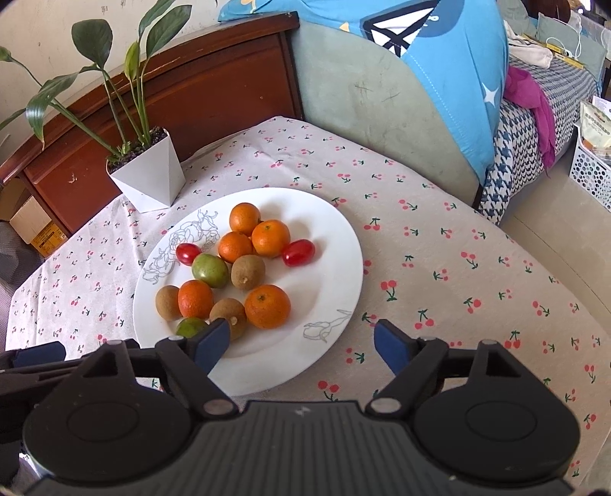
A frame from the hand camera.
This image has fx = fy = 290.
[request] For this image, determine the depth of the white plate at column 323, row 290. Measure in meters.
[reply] 0.21
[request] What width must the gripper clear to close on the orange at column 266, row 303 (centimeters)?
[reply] 3
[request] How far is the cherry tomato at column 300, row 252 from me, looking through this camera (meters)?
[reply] 0.22
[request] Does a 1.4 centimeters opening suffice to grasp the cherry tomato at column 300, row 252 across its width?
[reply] No
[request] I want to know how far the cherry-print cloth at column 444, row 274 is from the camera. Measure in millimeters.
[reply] 205
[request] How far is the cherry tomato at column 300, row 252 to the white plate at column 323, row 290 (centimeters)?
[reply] 4
